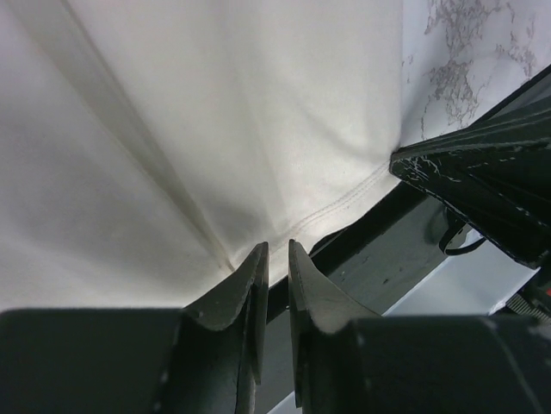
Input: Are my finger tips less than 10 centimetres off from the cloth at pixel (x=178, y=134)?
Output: yep
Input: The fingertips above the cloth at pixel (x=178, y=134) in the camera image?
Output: nope
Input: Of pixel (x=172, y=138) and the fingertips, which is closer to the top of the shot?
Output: pixel (x=172, y=138)
